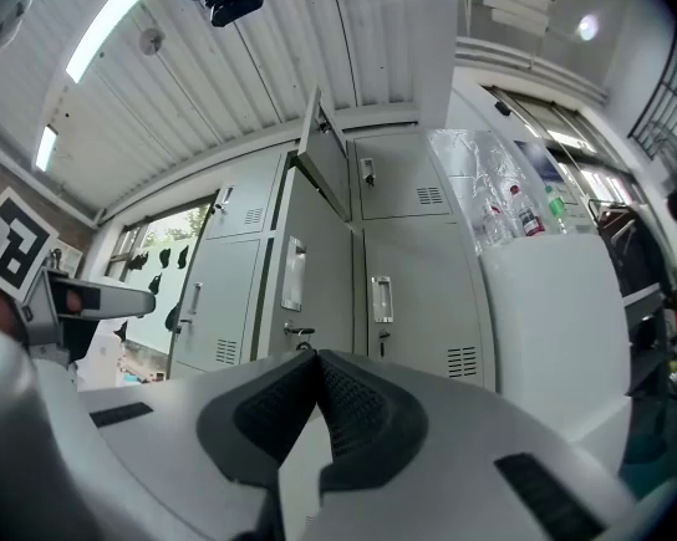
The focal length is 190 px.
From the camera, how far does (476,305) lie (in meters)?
0.387

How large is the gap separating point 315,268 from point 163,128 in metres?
2.452

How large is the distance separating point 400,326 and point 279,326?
0.925ft

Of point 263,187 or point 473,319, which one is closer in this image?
point 473,319

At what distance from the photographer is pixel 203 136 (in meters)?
1.395

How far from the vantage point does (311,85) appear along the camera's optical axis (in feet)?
3.700

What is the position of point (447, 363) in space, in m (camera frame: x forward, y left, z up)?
(0.358, -0.233, -0.199)

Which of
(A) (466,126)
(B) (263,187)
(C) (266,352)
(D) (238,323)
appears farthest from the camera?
(A) (466,126)

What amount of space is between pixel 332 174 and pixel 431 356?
48.1cm

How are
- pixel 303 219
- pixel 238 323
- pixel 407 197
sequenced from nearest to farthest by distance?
pixel 303 219 < pixel 238 323 < pixel 407 197

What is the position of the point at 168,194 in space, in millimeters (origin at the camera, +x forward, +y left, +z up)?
(1708, 2118, 936)

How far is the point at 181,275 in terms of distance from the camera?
149.1 centimetres

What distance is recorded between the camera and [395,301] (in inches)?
16.73

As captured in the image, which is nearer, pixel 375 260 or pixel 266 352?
pixel 266 352

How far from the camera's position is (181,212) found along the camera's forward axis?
1.893 m

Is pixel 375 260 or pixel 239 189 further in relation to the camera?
pixel 239 189

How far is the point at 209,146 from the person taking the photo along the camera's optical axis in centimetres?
151.9

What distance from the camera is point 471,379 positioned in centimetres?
33.4

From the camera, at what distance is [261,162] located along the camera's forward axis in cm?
71.7

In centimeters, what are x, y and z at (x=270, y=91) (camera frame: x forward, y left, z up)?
(112.5, 53.7, 150.2)

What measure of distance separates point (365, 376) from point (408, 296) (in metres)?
0.374

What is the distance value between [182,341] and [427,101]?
2.024 meters

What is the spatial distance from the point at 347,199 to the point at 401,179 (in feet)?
0.625
